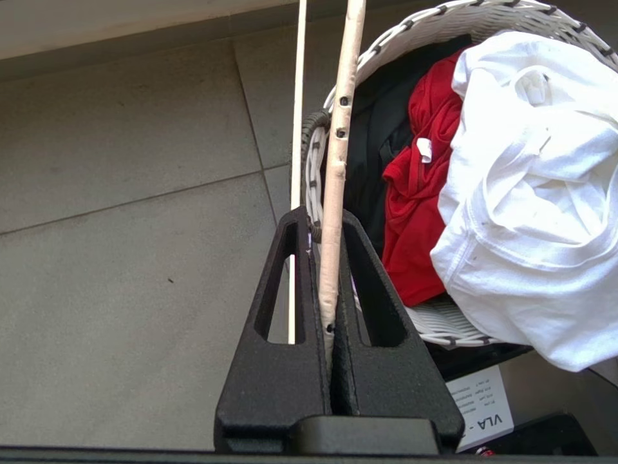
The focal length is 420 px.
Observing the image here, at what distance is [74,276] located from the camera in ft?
2.230

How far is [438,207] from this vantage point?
0.409 meters

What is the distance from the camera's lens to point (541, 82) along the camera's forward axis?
38.4 cm

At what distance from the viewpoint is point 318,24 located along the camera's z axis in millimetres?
739

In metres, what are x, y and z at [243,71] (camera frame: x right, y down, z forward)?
(-0.113, -0.276, 0.719)

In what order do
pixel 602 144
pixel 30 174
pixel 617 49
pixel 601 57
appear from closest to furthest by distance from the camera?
pixel 602 144, pixel 601 57, pixel 30 174, pixel 617 49

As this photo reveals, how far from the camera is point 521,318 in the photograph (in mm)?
404

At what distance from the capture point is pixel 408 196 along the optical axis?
437 millimetres

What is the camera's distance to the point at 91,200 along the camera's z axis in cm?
68.1

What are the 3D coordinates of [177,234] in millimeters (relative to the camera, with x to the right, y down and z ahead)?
(-224, 4, 709)

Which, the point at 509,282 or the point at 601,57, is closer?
the point at 509,282

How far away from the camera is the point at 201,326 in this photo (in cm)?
72.2

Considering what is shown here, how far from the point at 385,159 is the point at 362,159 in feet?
0.078

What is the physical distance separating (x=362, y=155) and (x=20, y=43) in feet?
1.661

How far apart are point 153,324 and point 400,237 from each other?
469mm

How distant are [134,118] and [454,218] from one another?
549 millimetres

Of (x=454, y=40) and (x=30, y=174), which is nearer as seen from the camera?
(x=454, y=40)

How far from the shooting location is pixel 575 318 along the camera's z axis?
15.39 inches

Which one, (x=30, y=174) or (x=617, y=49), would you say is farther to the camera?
(x=617, y=49)

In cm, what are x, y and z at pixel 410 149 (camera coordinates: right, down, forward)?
(10.3, -8.4, 43.8)

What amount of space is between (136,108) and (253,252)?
1.025ft

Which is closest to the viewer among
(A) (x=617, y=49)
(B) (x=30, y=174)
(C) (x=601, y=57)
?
(C) (x=601, y=57)

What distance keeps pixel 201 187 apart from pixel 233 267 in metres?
0.147
